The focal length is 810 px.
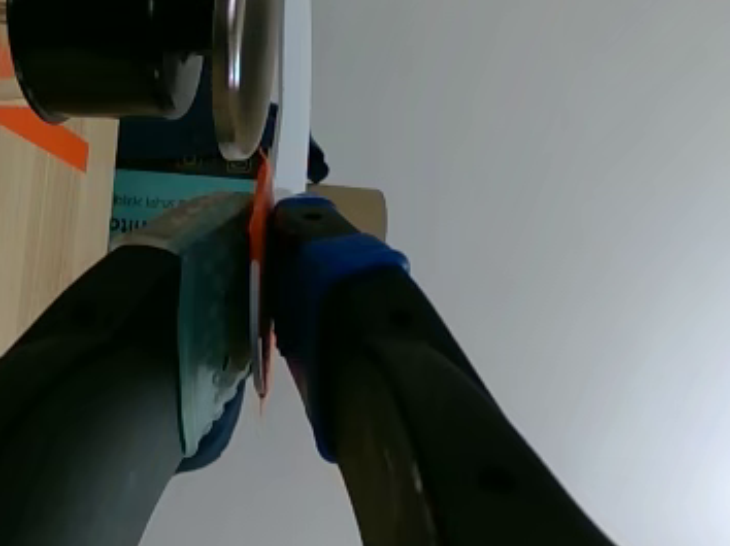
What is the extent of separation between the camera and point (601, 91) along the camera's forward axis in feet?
3.44

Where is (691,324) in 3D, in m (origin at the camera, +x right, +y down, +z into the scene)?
(0.520, 0.080, 1.307)

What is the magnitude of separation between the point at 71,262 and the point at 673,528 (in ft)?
4.87

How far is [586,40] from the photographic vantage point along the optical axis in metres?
1.00

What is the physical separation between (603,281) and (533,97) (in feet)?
1.13

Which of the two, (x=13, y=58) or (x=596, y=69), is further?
(x=596, y=69)

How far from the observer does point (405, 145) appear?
110.7 cm

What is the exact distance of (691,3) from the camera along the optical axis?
3.185 ft

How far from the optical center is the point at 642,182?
1.14 metres

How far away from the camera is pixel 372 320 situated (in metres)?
0.09

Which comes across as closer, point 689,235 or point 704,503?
point 689,235

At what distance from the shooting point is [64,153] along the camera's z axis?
1.612 feet

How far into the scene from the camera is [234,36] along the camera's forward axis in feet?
0.43

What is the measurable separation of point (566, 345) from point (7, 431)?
132.6 cm

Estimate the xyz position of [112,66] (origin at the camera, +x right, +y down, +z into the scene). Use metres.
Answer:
(-0.043, -0.035, 0.132)

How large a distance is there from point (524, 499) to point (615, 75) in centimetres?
105.3

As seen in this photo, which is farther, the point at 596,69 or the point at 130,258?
the point at 596,69
